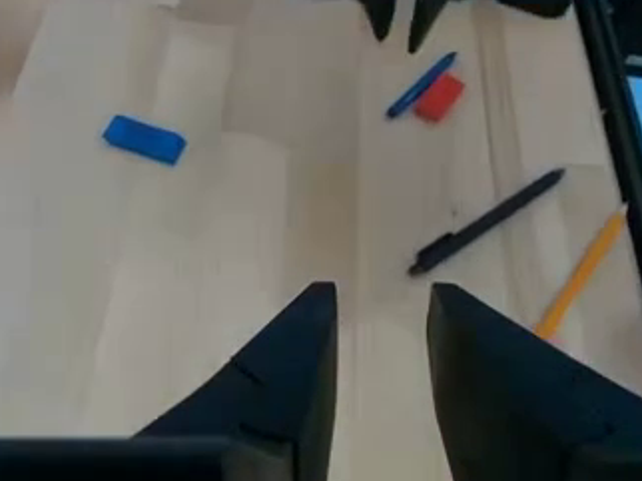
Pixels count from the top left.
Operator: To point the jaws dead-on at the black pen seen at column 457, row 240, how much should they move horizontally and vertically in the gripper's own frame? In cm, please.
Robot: 7.4 centimetres to the right, 10.3 centimetres down
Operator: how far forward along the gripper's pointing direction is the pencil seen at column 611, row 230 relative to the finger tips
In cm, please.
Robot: ~30.7 centimetres
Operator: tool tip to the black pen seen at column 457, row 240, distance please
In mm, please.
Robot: ~309 millimetres
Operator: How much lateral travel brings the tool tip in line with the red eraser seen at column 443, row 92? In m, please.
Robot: 0.078 metres to the right
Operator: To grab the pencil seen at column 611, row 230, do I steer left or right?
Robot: right
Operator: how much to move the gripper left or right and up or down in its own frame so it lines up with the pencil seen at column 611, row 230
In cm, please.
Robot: 18.3 centimetres to the right, 10.6 centimetres down
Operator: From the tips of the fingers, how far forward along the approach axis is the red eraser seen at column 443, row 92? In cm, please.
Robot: ~38.3 centimetres
